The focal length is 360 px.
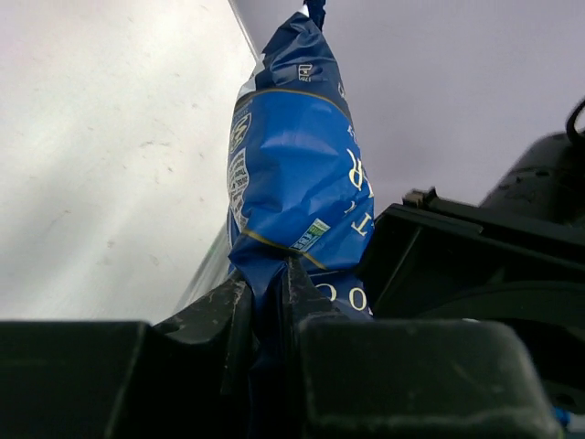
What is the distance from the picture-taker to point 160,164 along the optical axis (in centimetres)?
36.5

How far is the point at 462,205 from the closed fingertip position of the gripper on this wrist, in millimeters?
93

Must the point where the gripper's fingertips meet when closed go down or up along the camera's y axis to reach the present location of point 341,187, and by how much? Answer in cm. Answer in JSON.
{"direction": "up", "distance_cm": 3.0}

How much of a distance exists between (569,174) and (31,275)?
35.6cm

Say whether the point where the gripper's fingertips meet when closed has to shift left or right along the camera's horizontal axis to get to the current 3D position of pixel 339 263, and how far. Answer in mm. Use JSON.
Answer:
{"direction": "right", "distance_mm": 27}

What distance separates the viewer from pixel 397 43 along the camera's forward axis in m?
0.489

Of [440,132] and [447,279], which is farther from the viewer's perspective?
[440,132]

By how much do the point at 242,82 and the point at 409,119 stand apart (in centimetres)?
27.5

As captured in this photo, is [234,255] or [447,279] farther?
[447,279]

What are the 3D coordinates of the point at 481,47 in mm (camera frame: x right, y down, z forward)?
(252, -227, 458)

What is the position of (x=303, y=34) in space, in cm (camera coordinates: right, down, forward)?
(0.8, -8.3, 15.6)

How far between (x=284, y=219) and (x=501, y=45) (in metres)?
0.479

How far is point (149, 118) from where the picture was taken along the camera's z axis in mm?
352

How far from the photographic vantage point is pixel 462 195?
0.666 meters

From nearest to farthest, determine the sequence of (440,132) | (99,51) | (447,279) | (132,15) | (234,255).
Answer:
1. (234,255)
2. (447,279)
3. (99,51)
4. (132,15)
5. (440,132)

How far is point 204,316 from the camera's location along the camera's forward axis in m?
0.083

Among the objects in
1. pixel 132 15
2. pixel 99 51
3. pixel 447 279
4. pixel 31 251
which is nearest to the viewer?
pixel 447 279

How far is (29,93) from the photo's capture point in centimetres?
26.1

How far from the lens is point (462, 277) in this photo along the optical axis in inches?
5.93

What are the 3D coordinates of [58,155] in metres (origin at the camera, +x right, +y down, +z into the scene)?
(-0.178, -0.053, 0.280)

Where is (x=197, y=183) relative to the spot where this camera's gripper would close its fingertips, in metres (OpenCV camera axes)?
(-0.095, -0.062, 0.262)

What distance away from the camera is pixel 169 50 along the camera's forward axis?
0.371 m

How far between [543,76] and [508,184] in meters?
0.370

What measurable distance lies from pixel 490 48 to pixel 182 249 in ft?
1.502

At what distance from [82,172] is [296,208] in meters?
0.245

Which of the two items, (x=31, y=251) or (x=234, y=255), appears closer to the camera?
(x=234, y=255)

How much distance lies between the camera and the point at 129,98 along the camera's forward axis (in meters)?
0.332
